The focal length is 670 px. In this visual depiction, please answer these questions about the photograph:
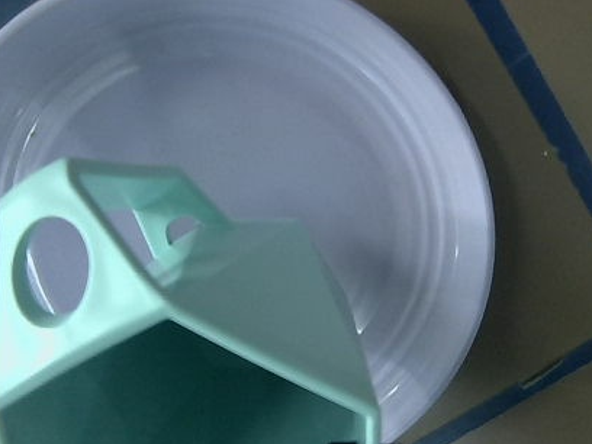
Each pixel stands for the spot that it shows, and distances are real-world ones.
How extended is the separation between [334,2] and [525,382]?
175 mm

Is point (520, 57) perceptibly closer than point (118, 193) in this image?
No

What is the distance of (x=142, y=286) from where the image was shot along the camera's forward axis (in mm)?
128

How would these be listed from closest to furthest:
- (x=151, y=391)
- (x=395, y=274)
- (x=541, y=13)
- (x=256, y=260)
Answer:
(x=256, y=260), (x=151, y=391), (x=541, y=13), (x=395, y=274)

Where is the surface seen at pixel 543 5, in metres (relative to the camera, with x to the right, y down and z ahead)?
(0.086, -0.075, 0.234)

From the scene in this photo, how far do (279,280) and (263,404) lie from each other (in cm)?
6.8

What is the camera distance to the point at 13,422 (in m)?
0.14

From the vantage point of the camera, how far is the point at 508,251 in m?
0.26

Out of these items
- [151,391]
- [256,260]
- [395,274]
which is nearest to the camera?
[256,260]

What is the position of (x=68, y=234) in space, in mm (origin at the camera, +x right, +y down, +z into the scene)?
(-85, 5, 253)

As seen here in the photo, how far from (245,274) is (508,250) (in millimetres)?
143

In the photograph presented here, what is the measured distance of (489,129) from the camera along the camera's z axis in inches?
9.75

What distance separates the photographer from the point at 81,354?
0.13m

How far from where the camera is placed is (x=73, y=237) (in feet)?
0.83

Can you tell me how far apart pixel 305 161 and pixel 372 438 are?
0.415ft

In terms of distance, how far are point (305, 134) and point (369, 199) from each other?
0.03 meters

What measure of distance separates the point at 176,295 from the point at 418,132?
13.0cm

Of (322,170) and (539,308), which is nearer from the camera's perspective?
(322,170)

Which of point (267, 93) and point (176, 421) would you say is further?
point (267, 93)

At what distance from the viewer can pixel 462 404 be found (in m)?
0.28

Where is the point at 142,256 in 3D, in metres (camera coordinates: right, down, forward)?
(-0.055, 0.012, 0.242)

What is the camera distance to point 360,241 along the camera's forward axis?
0.26m

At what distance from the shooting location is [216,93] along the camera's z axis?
0.24 meters
